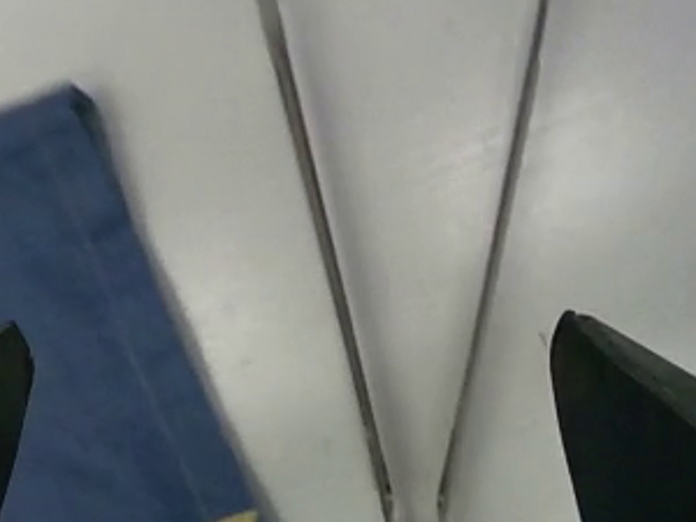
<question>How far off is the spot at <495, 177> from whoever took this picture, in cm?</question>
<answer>34.7 centimetres</answer>
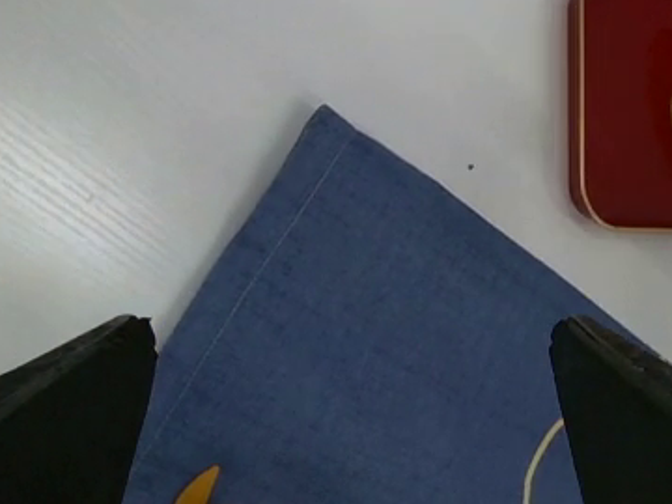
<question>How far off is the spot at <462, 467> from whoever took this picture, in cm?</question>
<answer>40.3 centimetres</answer>
